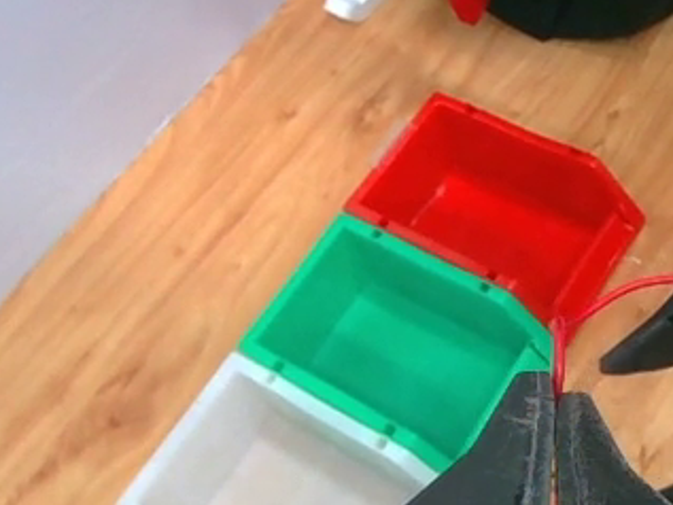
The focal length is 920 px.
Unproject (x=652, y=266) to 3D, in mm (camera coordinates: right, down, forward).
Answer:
(237, 10, 661)

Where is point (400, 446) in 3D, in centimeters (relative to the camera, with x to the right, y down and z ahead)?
(4.0, 11.9, 56.6)

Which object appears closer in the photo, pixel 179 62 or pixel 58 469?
pixel 58 469

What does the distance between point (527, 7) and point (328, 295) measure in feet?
1.036

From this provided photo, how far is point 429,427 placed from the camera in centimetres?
64.7

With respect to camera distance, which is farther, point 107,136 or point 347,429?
point 107,136

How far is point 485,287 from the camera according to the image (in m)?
0.605

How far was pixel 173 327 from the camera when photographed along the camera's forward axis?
751mm

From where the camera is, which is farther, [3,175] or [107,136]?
[107,136]

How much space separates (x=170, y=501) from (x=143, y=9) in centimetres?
38.6

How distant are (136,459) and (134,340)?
0.097 m

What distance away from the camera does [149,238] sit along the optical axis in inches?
31.46

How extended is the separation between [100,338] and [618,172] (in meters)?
0.423

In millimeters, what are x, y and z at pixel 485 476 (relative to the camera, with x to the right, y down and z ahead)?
(16, 24, 99)

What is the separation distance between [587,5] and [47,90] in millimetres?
428

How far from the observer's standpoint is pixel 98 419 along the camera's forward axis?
0.729m

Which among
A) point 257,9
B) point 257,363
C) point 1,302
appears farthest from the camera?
point 257,9

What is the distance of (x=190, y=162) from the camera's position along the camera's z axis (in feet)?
2.717

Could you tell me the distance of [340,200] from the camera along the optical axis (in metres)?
0.767

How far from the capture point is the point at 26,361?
2.527 feet

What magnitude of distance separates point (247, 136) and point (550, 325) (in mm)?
337

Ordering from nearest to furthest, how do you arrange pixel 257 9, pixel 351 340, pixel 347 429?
pixel 347 429 < pixel 351 340 < pixel 257 9

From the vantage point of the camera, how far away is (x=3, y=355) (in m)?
0.779
